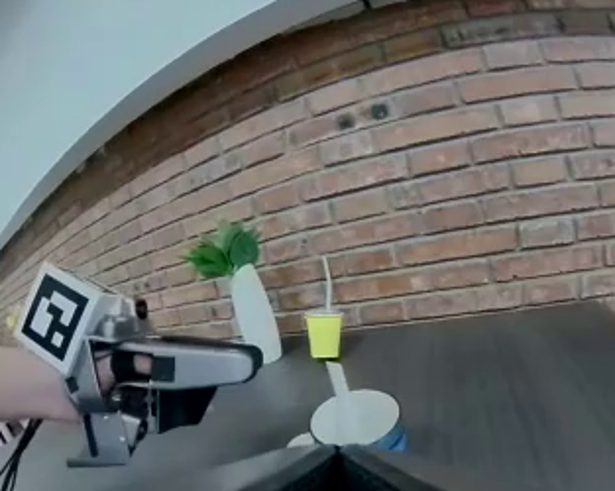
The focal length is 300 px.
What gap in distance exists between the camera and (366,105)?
1.934 ft

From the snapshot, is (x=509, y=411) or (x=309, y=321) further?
(x=309, y=321)

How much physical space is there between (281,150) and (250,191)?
0.406ft

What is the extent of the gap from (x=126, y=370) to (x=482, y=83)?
0.693 metres

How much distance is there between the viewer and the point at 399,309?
61.2cm

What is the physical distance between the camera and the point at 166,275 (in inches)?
34.26

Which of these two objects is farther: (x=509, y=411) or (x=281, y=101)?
(x=281, y=101)

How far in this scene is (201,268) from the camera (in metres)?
0.590

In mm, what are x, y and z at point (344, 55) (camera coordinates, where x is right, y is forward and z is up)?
(71, 592, 405)

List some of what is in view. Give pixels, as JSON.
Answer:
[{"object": "white straw", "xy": [335, 378]}]

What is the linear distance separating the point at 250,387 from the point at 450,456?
0.370m

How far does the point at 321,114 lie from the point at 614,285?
71.6cm

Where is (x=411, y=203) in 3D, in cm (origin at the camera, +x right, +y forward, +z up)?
(20.7, 57.8, 8.9)

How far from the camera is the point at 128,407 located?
8.24 inches

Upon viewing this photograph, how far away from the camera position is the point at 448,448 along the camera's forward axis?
0.776 feet

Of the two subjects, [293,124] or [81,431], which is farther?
[293,124]

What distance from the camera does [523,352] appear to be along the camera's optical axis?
1.176ft

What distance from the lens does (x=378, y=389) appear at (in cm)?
38.5
